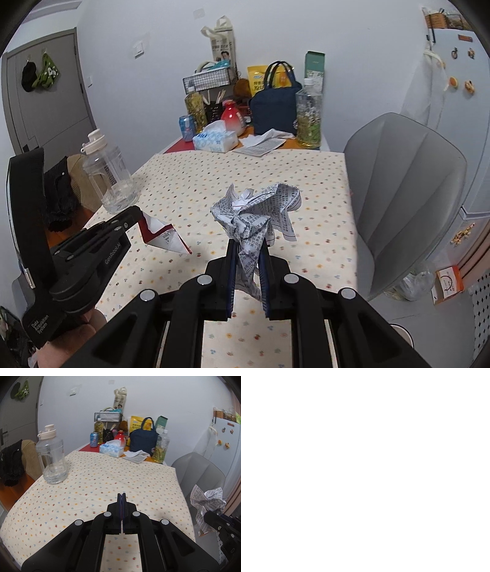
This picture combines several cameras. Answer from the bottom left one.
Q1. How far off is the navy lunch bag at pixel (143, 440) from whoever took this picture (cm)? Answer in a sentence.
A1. The distance between the lens and the navy lunch bag at pixel (143, 440) is 62.5 cm.

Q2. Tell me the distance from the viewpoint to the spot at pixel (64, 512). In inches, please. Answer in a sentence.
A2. The spot at pixel (64, 512) is at a depth of 8.8 in.

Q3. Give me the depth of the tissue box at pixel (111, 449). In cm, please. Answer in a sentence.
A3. The depth of the tissue box at pixel (111, 449) is 54.9 cm.

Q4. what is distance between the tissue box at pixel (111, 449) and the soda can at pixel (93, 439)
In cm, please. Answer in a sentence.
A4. The real-world distance between the tissue box at pixel (111, 449) and the soda can at pixel (93, 439) is approximately 21.2 cm.

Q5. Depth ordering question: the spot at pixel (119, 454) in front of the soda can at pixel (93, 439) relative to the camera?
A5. Yes.

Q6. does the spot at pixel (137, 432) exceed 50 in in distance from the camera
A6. No.

